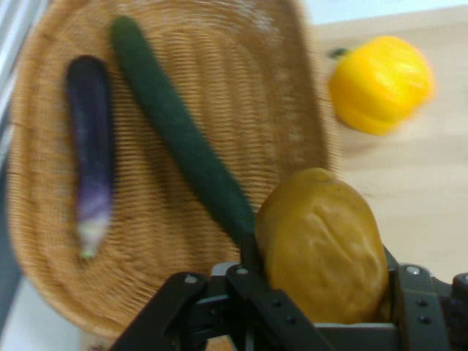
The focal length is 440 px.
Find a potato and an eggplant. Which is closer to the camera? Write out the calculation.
Potato: at (321, 245), depth: about 13.9 cm
Eggplant: at (91, 146), depth: about 40.8 cm
Comparison: 13.9 < 40.8
Closer: potato
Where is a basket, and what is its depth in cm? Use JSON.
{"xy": [255, 88], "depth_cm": 43.5}
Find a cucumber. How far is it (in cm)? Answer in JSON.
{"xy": [179, 127], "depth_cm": 37.8}
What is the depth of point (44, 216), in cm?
37.8
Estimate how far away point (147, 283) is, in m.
0.385
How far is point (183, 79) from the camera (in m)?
0.446
